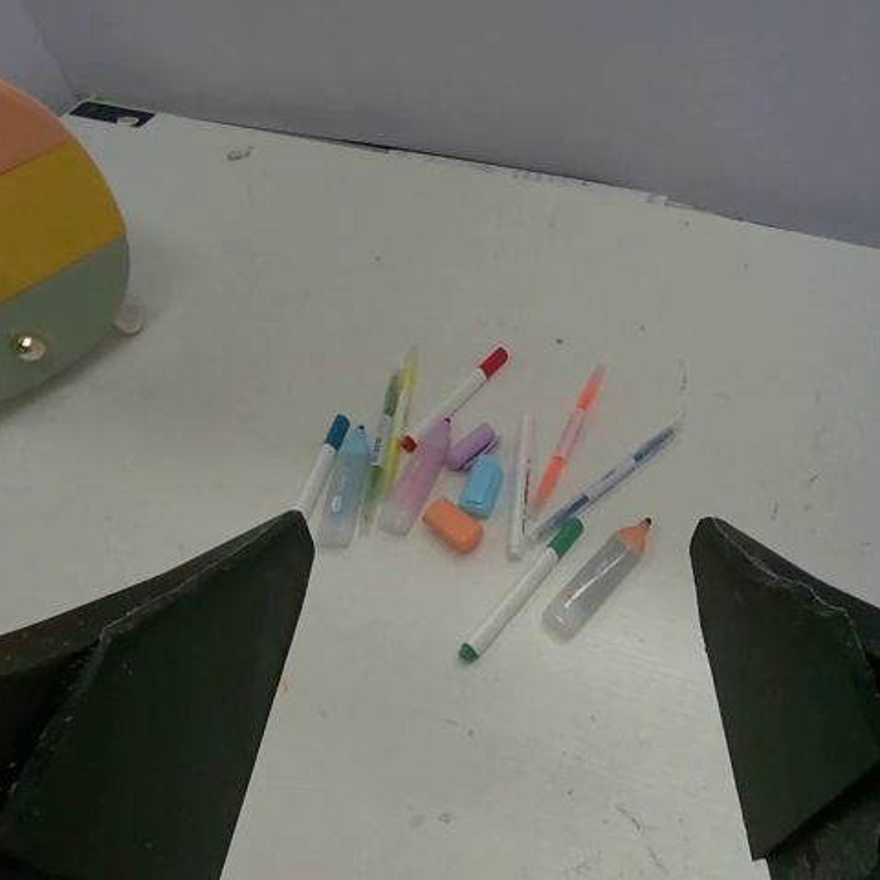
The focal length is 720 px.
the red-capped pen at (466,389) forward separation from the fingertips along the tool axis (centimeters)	32.2
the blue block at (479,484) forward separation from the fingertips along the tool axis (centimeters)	22.3
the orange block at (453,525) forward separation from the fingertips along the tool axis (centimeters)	19.0
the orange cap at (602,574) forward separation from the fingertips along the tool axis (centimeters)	15.5
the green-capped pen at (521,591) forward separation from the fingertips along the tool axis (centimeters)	14.6
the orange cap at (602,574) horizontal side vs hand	right
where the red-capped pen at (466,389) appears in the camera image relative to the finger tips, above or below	above
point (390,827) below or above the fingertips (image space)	below
